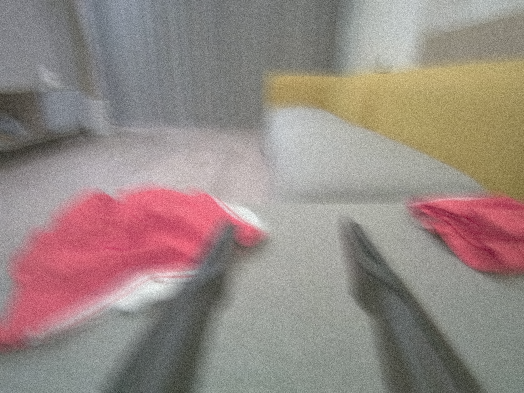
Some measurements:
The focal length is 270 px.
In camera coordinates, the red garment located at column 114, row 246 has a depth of eleven inches.
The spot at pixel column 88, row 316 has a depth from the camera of nine inches.
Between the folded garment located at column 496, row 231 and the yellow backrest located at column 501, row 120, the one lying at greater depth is the yellow backrest.
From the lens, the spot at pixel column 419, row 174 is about twenty-seven inches away.
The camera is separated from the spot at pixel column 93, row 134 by one hundred sixteen inches.
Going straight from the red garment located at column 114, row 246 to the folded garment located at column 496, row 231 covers sixteen inches.
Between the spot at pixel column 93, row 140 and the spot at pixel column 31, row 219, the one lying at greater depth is the spot at pixel column 93, row 140.
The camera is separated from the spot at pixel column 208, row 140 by one hundred ten inches.
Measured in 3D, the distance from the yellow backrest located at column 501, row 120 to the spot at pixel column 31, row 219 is seventy inches.
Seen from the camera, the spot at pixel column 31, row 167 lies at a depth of seventy-five inches.
